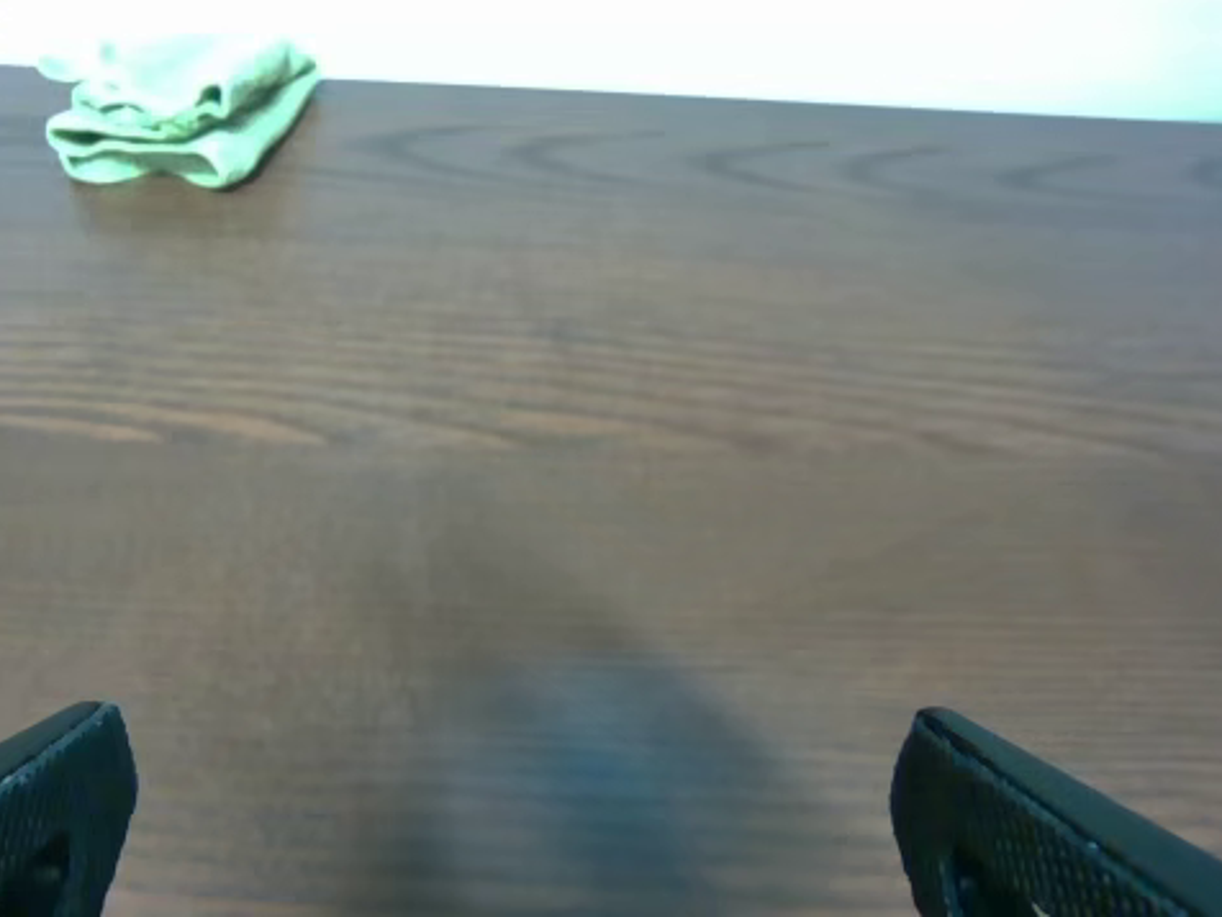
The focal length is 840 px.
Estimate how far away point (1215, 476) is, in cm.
33.7
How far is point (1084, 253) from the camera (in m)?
0.460
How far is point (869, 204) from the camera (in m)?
0.485
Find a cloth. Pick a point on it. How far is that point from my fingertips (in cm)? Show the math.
Where the fingertips would meet: at (498, 751), depth: about 9.5 cm
Cloth: at (188, 104), depth: about 43.0 cm
Ahead = object depth - fingertip depth = 43.0 - 9.5 = 33.5 cm
Right of the fingertips: about -16.4 cm
Down from the fingertips: about -21.6 cm
Straight-line distance = sqrt(ahead^2 + right^2 + down^2) = sqrt(33.5^2 + (-16.4)^2 + (-21.6)^2) = 43.1 cm
